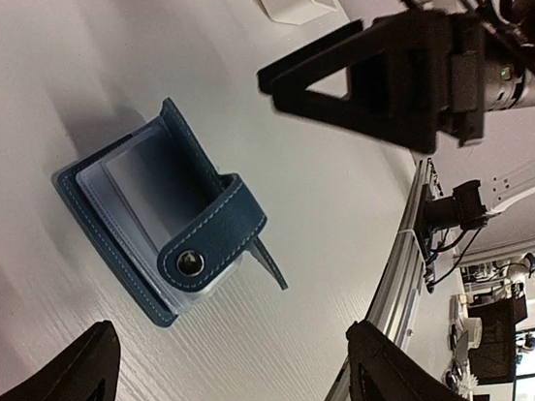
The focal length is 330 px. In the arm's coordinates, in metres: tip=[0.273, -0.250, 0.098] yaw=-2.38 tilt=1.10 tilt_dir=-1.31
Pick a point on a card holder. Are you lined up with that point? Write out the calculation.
Card holder: pixel (156, 219)
Where the gripper would land if lowered straight down: (111, 328)
Offset right in the image ≈ 0.015 m
Offset up in the image ≈ 0.063 m
Image right, in the arm's axes = (cos(yaw), sin(yaw)) = (cos(-2.38), sin(-2.38)) = (-0.724, -0.690)
Image up, in the arm's axes = (-sin(yaw), cos(yaw)) = (0.690, -0.724)
Move = offset right × image right + offset up × image up = 0.015 × (-0.724, -0.690) + 0.063 × (0.690, -0.724) = (0.033, -0.056) m
Goal = tip + move = (0.273, -0.250) + (0.033, -0.056) = (0.306, -0.306) m
Distance to move = √(0.033² + (-0.056)²) = 0.065 m
Lined up (within 0.02 m)? 0.065 ≥ 0.02, so no
